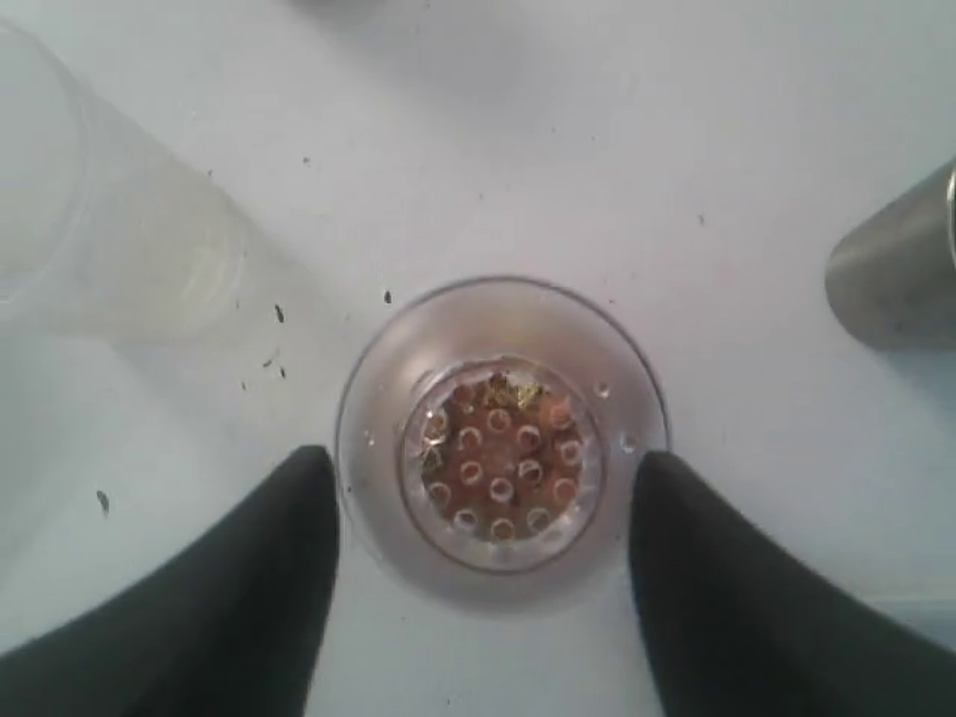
Q: Forward gap along the gripper's axis between gripper tips and the steel cup at pixel column 895, row 269? I need it in centimeters. Just the number.
A: 16.1
Q: Estimate the left/right move needed to align the gripper with the steel cup at pixel column 895, row 269. I need it in centimeters. Just the number. Count right as positive.
A: 15.5
